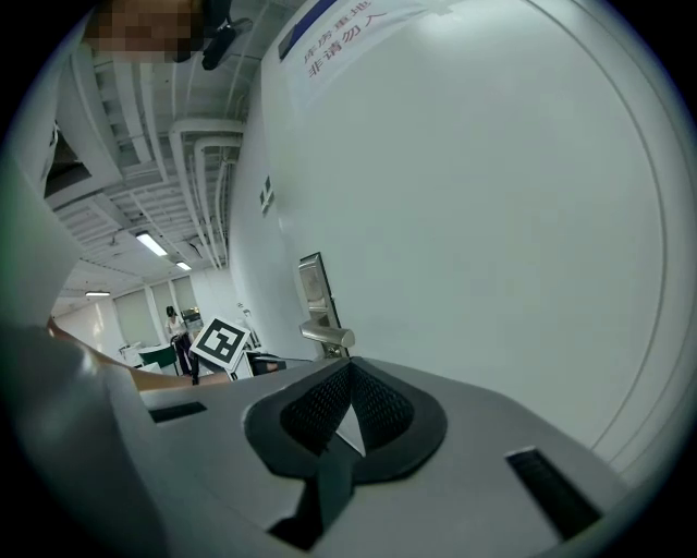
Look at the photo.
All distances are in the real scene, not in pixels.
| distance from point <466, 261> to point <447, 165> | 95 mm |
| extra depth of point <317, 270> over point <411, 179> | 141 mm |
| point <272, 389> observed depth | 63 mm |
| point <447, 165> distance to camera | 128 mm |
